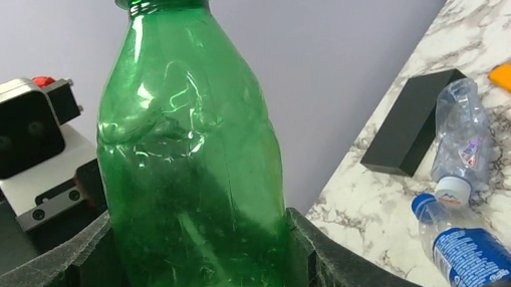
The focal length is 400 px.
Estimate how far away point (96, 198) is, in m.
0.204
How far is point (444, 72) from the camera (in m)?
0.544
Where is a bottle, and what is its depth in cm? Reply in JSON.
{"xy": [191, 158], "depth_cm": 10.8}
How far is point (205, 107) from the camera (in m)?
0.109
